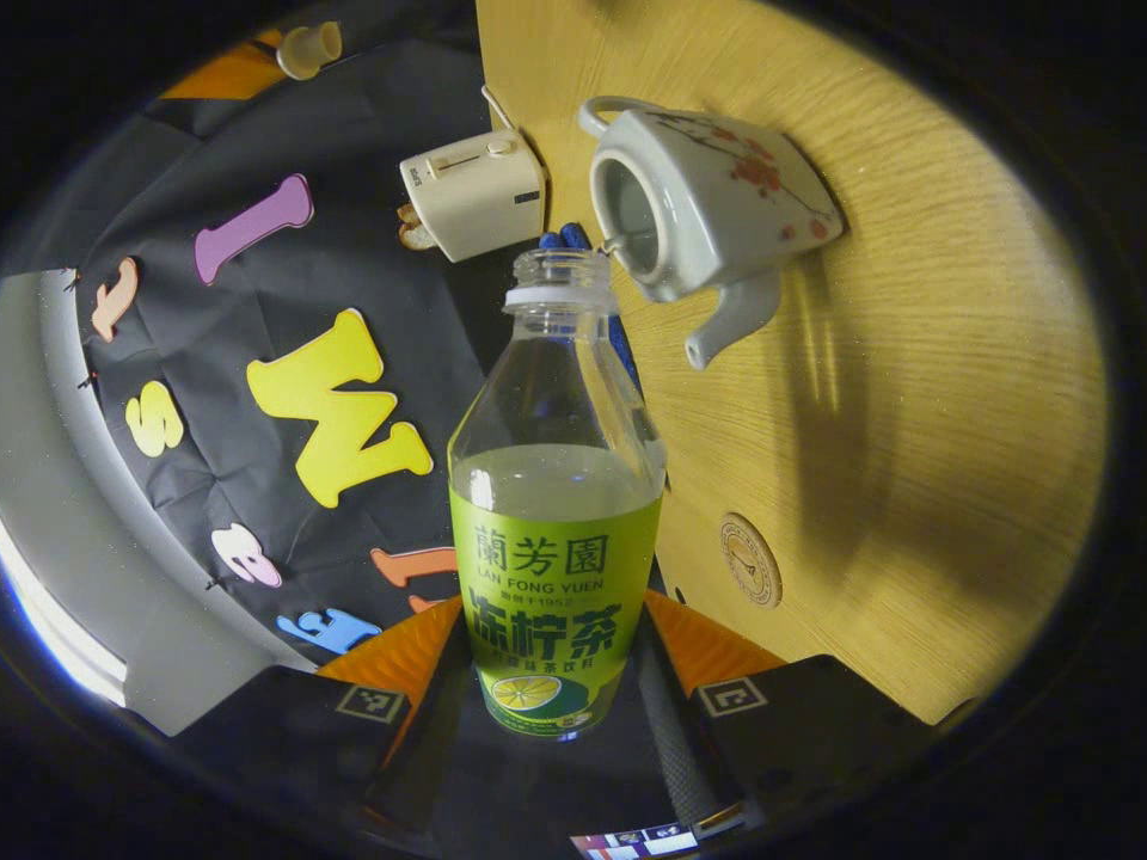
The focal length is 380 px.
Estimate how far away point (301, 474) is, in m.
0.62
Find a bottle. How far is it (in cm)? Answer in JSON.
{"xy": [554, 449], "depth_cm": 8.6}
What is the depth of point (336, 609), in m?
0.76
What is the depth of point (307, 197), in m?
0.45
